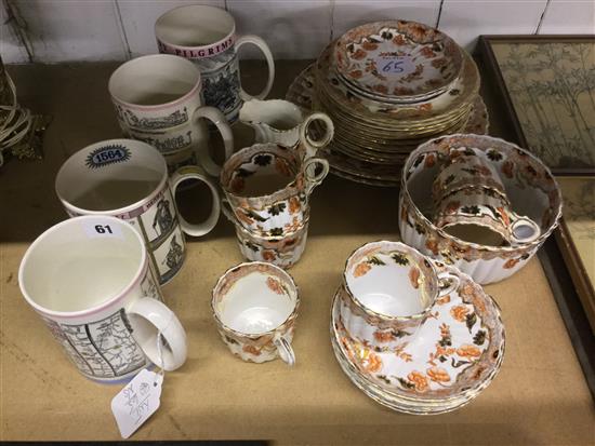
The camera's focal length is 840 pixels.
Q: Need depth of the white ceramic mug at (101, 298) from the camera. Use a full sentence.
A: The white ceramic mug at (101, 298) appears at a camera distance of 69.1 cm.
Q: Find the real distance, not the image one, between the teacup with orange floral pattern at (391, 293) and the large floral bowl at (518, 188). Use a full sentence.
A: The teacup with orange floral pattern at (391, 293) and the large floral bowl at (518, 188) are 15.4 cm apart.
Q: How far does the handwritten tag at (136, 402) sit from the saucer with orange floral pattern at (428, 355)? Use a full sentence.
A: The distance separating the saucer with orange floral pattern at (428, 355) and the handwritten tag at (136, 402) is roughly 23.2 cm.
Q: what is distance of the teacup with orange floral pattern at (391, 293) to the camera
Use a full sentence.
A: The camera sees the teacup with orange floral pattern at (391, 293) at a depth of 70.1 cm.
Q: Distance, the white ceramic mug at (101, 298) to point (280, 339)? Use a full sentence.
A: Taking depth into account, the white ceramic mug at (101, 298) and point (280, 339) are 15.6 cm apart.
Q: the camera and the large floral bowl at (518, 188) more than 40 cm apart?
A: yes
